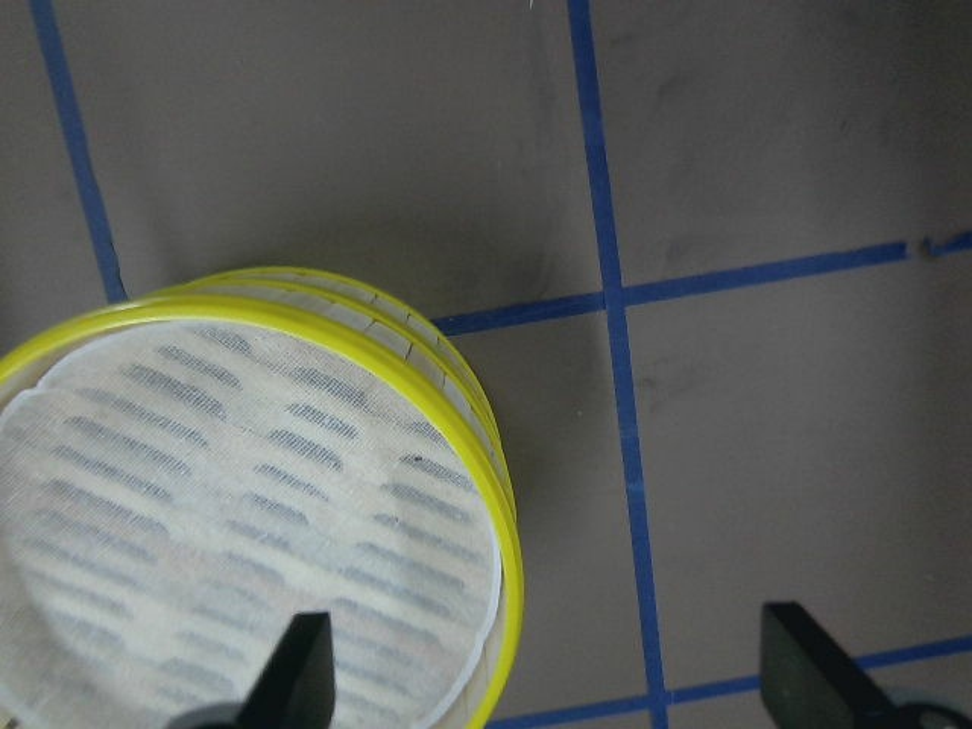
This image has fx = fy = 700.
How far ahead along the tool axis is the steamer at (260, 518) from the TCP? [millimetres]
around 123 millimetres

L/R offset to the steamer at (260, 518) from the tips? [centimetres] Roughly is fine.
10 centimetres left

